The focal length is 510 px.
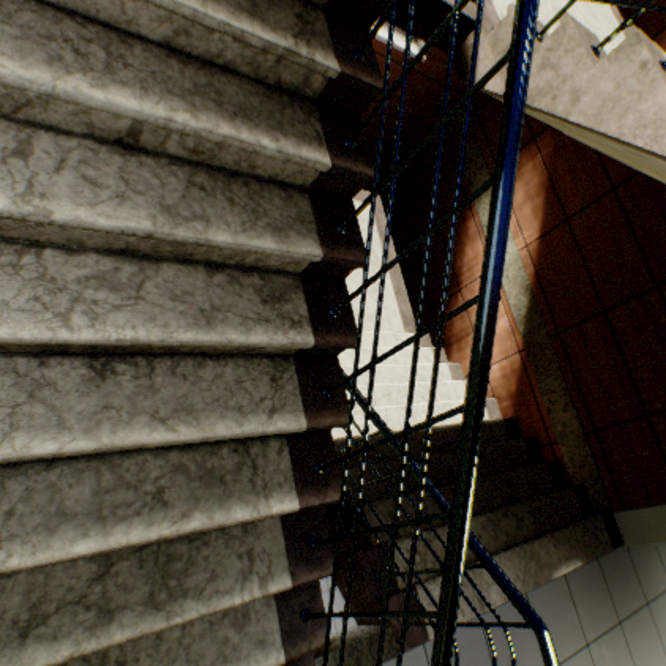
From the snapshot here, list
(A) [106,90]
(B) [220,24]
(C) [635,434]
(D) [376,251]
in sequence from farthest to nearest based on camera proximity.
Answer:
(D) [376,251]
(C) [635,434]
(B) [220,24]
(A) [106,90]

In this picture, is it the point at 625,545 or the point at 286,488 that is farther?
the point at 625,545

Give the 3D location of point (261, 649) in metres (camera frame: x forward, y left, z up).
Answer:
(2.08, 0.29, -1.31)

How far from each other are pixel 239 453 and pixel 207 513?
0.25m

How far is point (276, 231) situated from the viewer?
6.20 feet

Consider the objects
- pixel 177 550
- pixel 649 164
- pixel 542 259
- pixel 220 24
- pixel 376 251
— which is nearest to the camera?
pixel 220 24

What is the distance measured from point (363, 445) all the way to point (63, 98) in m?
1.43

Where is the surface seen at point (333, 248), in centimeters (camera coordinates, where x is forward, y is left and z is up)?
(201, -1, 33)

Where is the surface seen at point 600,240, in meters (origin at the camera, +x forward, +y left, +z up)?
(4.54, -2.51, 0.86)

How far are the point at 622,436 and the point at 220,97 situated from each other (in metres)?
4.27

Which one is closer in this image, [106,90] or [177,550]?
[106,90]

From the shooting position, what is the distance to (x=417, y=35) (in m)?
2.41

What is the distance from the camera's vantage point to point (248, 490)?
1.98 meters

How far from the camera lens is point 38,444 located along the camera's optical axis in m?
1.54

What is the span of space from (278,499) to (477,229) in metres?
4.61

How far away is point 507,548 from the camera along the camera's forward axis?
3.72m

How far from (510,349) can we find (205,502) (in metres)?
4.23

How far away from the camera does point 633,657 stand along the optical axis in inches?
146

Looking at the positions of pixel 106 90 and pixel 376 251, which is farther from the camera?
pixel 376 251

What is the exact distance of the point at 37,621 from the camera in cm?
164

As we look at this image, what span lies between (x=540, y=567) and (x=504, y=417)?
2.00 metres

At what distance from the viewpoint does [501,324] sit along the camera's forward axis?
215 inches

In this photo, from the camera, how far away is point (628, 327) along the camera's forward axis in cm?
429
